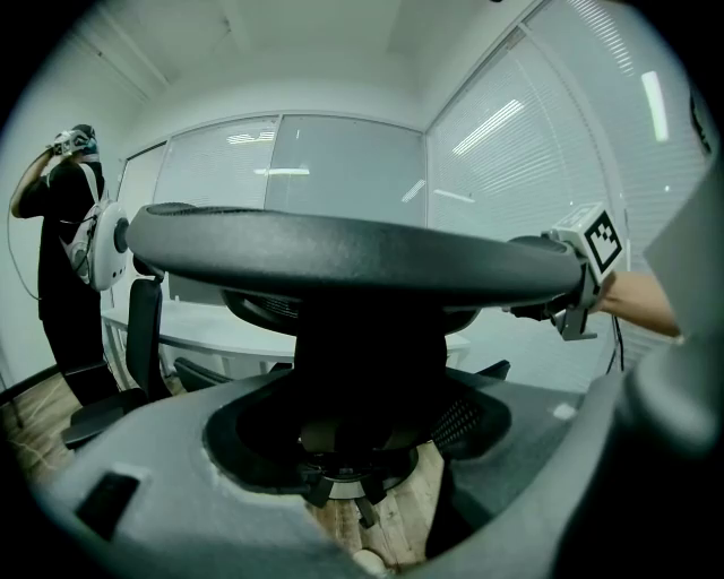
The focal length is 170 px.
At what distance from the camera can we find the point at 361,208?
1.21m

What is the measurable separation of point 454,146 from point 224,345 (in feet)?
5.69

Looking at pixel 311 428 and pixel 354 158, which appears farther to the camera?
pixel 354 158

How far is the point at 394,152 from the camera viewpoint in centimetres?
119.7

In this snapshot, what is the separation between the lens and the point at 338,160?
1139 millimetres

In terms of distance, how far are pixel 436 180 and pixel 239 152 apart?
1600 mm

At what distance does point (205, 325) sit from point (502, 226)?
5.262ft

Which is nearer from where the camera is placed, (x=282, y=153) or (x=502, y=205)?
(x=502, y=205)

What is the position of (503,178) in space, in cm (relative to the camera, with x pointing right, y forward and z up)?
(66.5, 58.7, 51.6)

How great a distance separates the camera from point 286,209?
1126 mm

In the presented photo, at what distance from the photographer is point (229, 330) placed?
2.423ft

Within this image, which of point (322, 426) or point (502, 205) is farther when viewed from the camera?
point (502, 205)

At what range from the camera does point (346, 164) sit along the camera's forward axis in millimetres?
1153

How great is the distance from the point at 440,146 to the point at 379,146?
0.49 metres

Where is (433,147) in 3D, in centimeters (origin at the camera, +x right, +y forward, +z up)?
(58.3, 111.4, 115.2)

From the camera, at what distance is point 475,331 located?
792 mm

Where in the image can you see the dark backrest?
[351, 253]

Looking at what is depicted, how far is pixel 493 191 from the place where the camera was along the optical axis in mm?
659
